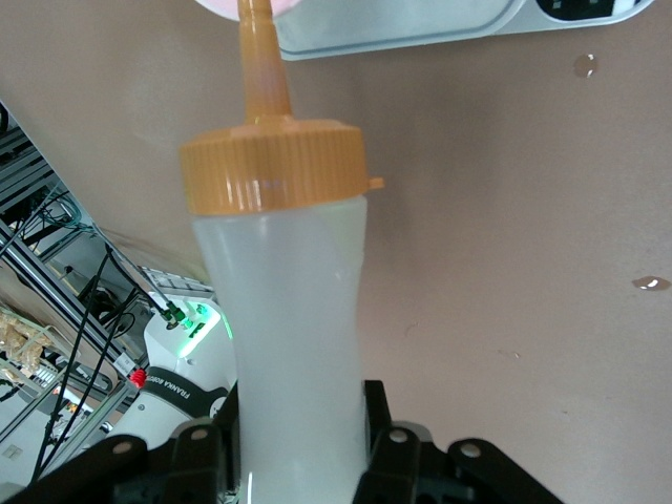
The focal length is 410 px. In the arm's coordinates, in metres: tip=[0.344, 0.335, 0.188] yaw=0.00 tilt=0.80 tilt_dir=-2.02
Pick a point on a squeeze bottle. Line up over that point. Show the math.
Squeeze bottle: at (295, 347)
Where the gripper would land: (434, 152)
Gap right in the image ≈ 0.008 m (measured parallel to the ground, though from here the point appears left of the landing spot)
Gap up in the image ≈ 0.077 m (measured parallel to the ground, though from here the point appears below the landing spot)
Image right, in the arm's axes = (cos(yaw), sin(yaw)) = (cos(0.00), sin(0.00)) = (1.000, 0.000)
Image up, in the arm's axes = (-sin(yaw), cos(yaw)) = (0.000, 1.000)
Move = gap right × image right + gap up × image up = 0.008 × (1.000, 0.000) + 0.077 × (0.000, 1.000) = (0.008, 0.077) m
Target = tip + move = (0.344, 0.335) + (0.008, 0.077) = (0.352, 0.412) m
Length of the move = √(0.008² + 0.077²) = 0.077 m
Lined up before moving (within 0.02 m)? 0.077 ≥ 0.02, so no
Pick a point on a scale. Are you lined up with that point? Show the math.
Scale: at (420, 24)
Where the gripper would land: (434, 152)
Gap right in the image ≈ -0.014 m
Gap up in the image ≈ 0.091 m
Image right, in the arm's axes = (cos(yaw), sin(yaw)) = (cos(0.00), sin(0.00)) = (1.000, 0.000)
Image up, in the arm's axes = (-sin(yaw), cos(yaw)) = (0.000, 1.000)
Move = gap right × image right + gap up × image up = -0.014 × (1.000, 0.000) + 0.091 × (0.000, 1.000) = (-0.014, 0.091) m
Target = tip + move = (0.344, 0.335) + (-0.014, 0.091) = (0.330, 0.426) m
Length of the move = √((-0.014)² + 0.091²) = 0.092 m
Lined up (within 0.02 m)? 0.092 ≥ 0.02, so no
